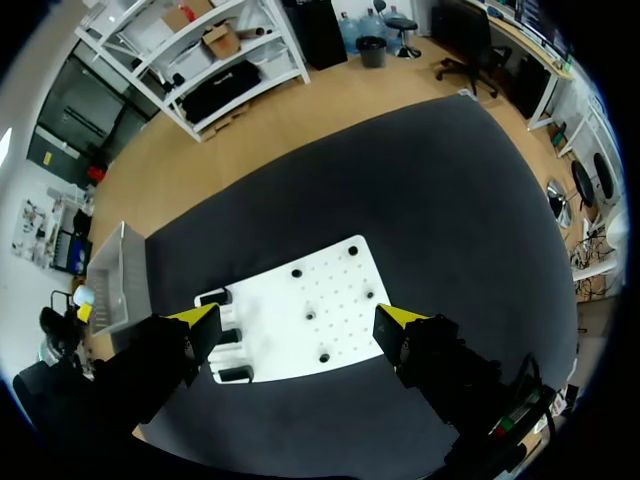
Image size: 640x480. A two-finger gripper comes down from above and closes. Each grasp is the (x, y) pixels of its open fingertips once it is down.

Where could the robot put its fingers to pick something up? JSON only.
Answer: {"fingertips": [[230, 361], [241, 387]]}

